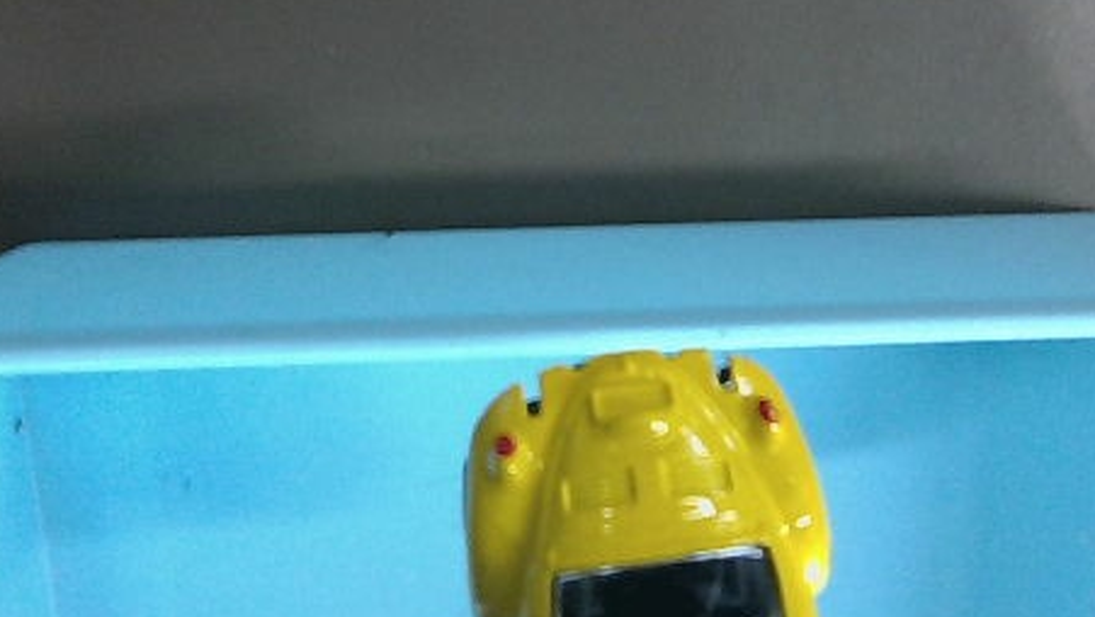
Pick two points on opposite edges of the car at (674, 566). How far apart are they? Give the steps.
Physical size ~ 4.3 cm
Opposite edges: (470, 568), (829, 565)
Apparent size = sqrt((829 - 470)**2 + (568 - 565)**2) = 359 px
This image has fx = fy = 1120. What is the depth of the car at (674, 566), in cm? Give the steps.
Distance from the camera = focal length * physical size / apparent size = 1120 * 4.3 / 359 = 13.4 cm
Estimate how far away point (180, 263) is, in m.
0.257
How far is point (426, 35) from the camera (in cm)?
28.1
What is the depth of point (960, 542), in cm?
32.0
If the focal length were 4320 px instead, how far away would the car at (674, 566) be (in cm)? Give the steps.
Distance from the camera = focal length * physical size / apparent size = 4320 * 4.3 / 359 = 51.7 cm
